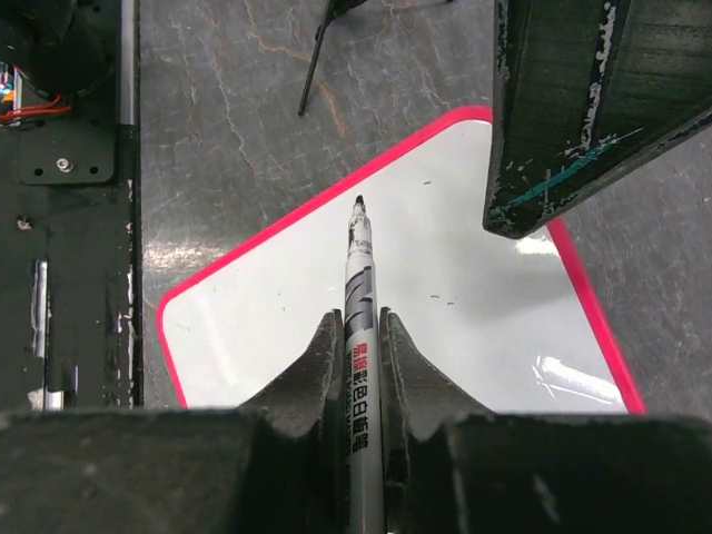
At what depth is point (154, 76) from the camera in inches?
15.96

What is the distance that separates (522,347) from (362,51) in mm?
321

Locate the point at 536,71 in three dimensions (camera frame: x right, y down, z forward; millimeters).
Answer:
(43, -46, 111)

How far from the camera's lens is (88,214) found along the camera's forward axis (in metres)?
0.378

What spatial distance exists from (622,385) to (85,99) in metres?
0.417

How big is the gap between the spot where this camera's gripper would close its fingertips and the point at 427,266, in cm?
8.6

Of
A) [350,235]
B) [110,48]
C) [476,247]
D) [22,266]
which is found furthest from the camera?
[110,48]

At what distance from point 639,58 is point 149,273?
0.358 metres

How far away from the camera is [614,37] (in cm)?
9.9

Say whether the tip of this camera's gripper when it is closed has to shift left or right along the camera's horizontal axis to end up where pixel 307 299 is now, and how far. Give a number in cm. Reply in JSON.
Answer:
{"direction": "left", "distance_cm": 3.0}

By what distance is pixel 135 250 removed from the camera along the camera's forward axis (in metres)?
0.384

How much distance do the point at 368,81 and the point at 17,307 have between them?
1.085ft

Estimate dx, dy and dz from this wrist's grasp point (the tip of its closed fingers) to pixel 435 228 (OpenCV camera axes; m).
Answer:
(0.034, -0.035, 0.073)

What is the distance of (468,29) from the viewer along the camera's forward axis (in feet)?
1.445

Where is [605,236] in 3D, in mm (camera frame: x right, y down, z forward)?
(221, -27, 417)

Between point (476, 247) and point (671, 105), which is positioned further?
point (476, 247)

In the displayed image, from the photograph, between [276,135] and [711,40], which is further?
[276,135]

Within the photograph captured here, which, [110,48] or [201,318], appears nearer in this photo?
[201,318]

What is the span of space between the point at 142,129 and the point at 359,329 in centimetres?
34.8

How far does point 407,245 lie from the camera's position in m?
0.231

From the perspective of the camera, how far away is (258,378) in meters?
0.293

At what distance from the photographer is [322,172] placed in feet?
1.324

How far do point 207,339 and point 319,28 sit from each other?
274mm

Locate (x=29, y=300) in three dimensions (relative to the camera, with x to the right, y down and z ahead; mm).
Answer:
(-242, 25, 361)

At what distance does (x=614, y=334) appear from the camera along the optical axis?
1.318 feet

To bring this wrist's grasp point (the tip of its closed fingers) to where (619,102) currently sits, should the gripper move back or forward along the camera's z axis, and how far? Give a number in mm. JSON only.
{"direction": "back", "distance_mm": 45}

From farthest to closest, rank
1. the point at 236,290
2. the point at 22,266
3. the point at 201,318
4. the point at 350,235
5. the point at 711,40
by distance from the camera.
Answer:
the point at 22,266, the point at 201,318, the point at 236,290, the point at 350,235, the point at 711,40
